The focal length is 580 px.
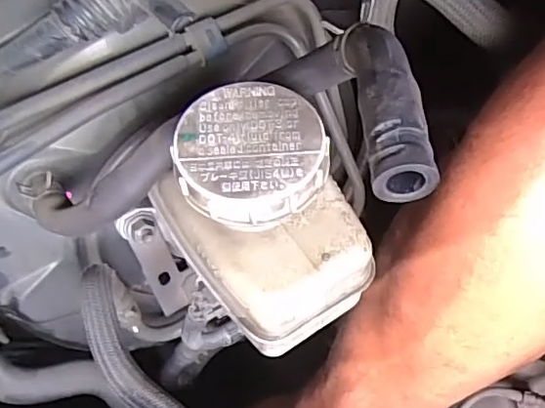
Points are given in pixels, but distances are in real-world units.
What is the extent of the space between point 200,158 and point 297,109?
0.131 feet

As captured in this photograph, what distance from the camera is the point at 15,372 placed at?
1.245 ft

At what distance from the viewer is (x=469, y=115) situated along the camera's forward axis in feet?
1.223

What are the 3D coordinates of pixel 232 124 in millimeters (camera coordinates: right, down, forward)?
(-14, -29, 210)

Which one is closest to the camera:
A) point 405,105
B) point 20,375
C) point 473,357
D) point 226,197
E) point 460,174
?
point 405,105

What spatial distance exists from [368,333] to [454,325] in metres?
0.056

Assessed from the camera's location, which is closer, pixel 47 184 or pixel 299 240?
pixel 299 240

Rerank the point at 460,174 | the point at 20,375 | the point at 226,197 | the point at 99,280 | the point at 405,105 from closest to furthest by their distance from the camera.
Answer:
the point at 405,105 → the point at 226,197 → the point at 460,174 → the point at 99,280 → the point at 20,375

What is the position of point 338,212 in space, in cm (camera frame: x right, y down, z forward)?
(2.6, 0.3, 22.8)

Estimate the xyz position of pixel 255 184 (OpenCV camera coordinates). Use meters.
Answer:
(-0.006, -0.006, 0.197)

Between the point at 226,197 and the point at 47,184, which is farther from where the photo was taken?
the point at 47,184

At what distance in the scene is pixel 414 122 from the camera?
5.88 inches

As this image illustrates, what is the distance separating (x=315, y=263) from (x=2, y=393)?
270mm

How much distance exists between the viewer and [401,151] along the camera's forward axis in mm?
144

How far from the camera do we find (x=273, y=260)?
0.218 meters

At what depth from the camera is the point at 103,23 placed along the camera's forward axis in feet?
0.741

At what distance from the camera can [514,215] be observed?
0.204 metres

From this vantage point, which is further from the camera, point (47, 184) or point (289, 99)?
point (47, 184)

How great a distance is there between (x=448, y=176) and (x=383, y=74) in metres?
0.077

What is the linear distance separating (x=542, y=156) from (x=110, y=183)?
16.4 centimetres

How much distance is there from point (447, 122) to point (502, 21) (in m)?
0.139

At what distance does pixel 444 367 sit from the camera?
0.258 m

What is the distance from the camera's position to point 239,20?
28.4cm
